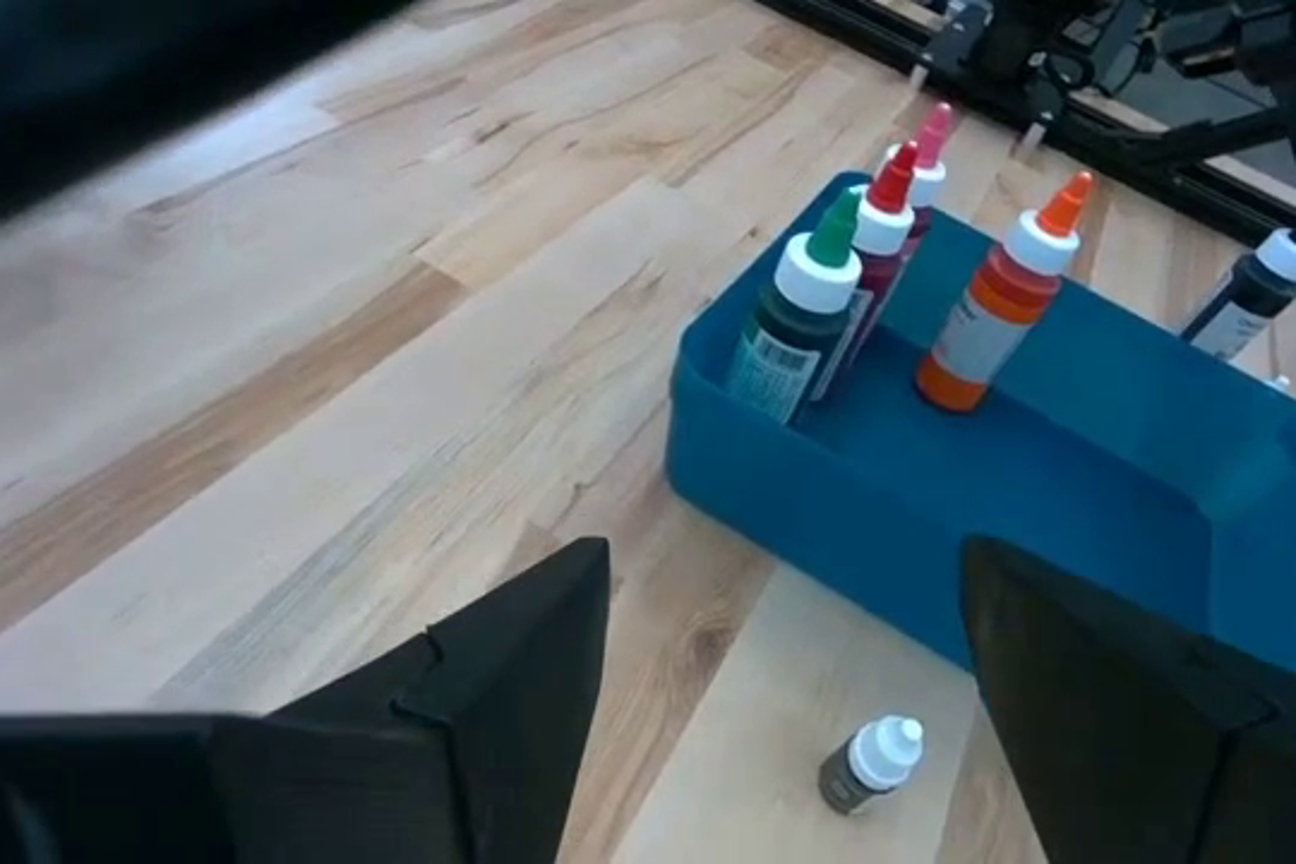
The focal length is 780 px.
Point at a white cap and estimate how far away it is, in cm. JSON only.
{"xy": [889, 742], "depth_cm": 22.1}
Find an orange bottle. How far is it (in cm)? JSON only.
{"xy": [1016, 279], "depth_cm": 32.7}
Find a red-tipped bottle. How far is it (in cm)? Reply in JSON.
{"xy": [884, 229], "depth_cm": 29.2}
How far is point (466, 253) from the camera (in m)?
0.365
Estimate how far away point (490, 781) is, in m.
0.067
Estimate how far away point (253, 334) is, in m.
0.300
